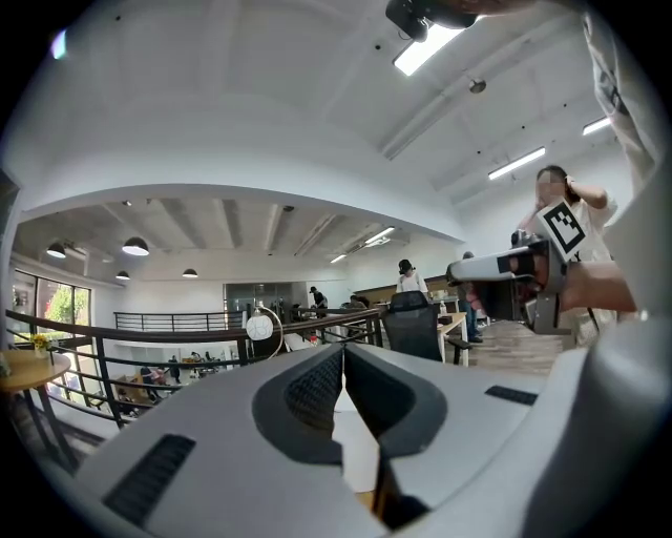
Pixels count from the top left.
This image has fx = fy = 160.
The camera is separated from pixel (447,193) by 3.4 metres.
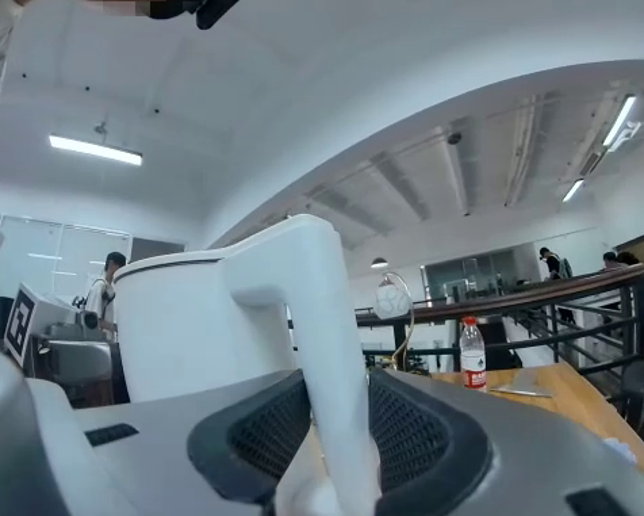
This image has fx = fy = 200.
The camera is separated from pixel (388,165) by 3.9 metres.
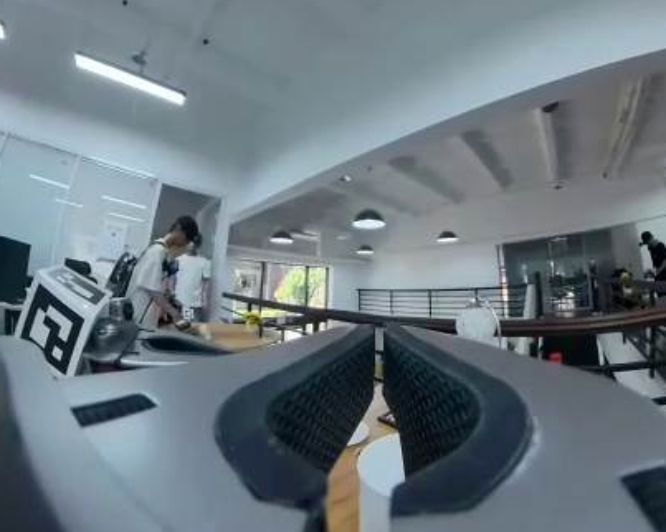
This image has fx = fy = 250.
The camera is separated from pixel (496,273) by 5.5 metres.
